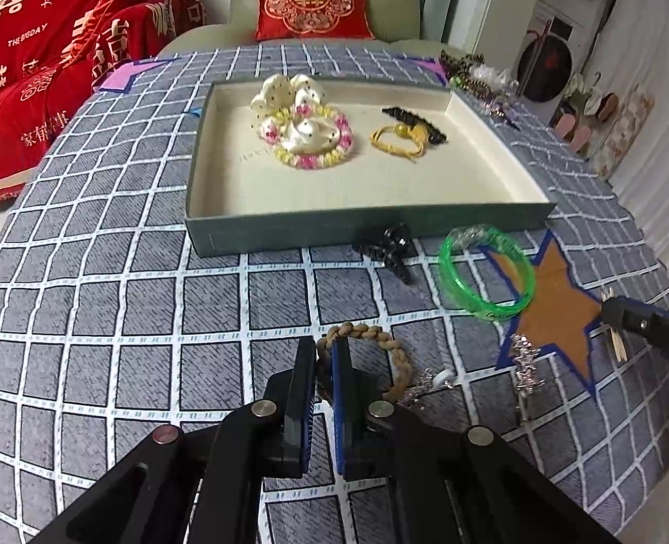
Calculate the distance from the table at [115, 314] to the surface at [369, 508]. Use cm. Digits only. 18
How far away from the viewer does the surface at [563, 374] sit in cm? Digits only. 17
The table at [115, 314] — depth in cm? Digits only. 16
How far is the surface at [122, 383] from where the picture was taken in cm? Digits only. 14
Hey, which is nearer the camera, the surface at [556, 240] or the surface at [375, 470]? surface at [375, 470]
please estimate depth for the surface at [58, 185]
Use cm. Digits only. 21
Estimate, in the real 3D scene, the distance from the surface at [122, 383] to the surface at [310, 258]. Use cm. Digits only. 14
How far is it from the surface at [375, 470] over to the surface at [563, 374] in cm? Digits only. 19
